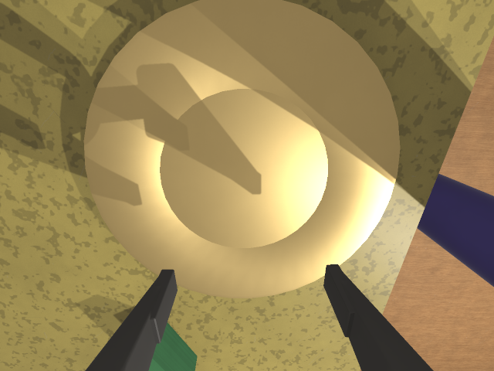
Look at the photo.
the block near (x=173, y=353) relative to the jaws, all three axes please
77 mm to the left, 147 mm down and 50 mm forward.

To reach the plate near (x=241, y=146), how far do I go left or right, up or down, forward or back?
Head 5 mm to the left, 65 mm up and 67 mm forward.

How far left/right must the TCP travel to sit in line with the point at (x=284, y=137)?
Roughly 28 mm to the right for the point at (x=284, y=137).

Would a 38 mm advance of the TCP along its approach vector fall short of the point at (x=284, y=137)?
Yes.

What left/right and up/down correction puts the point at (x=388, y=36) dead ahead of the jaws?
Adjust 95 mm to the right and 139 mm up.

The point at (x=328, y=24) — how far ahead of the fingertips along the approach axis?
Approximately 57 mm.

